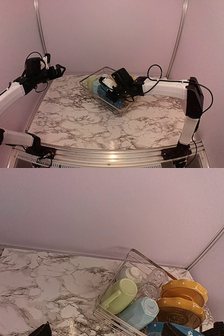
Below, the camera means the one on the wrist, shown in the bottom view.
Q: Along the approach axis only, how far from the fingertips to the cup at (120, 295) (cm)?
A: 21.3 centimetres forward.
Q: How far are the tips of the gripper jaws from the mug at (140, 313) (cm)?
A: The fingertips are 25.2 centimetres from the mug at (140, 313).
Q: teleop check: sideways distance from claw to the cup at (120, 295) (cm)?
A: Around 3.9 centimetres to the right.
